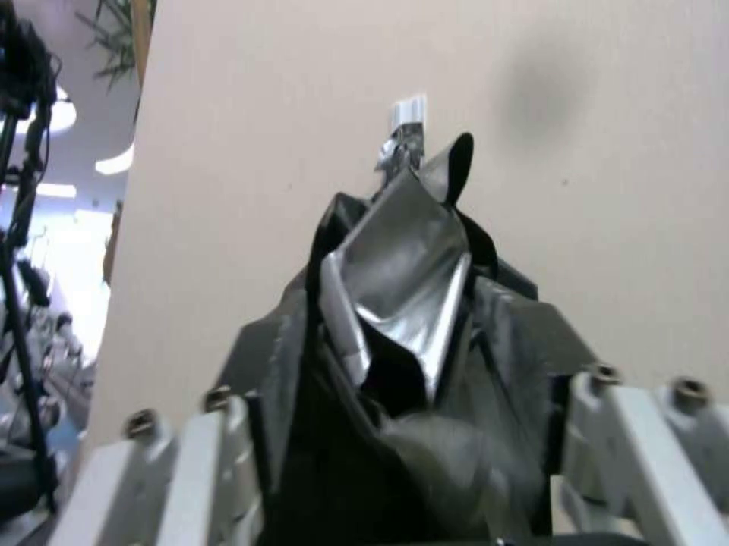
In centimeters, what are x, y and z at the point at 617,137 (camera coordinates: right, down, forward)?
(23.7, -9.7, 34.3)

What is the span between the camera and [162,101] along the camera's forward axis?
0.733 meters

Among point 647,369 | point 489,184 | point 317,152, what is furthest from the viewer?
point 317,152

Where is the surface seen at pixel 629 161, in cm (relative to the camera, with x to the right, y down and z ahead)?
(24.2, -7.9, 33.6)

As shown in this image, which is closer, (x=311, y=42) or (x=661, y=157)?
(x=661, y=157)

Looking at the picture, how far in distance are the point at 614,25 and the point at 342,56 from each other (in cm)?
32.7

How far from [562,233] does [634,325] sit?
0.275 ft

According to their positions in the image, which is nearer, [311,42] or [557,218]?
[557,218]

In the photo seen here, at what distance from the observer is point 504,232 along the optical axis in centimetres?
37.4

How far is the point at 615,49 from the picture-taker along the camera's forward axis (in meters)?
0.358

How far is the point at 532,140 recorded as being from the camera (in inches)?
14.89

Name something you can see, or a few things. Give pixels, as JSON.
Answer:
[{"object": "bag", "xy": [395, 305]}]

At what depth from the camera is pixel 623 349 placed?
1.025ft

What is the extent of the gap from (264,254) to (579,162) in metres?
0.386

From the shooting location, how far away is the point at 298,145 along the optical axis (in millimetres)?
528

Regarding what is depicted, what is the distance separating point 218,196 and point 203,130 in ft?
0.414

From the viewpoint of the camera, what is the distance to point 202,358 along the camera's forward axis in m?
0.532

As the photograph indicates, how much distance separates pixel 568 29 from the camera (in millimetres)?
382
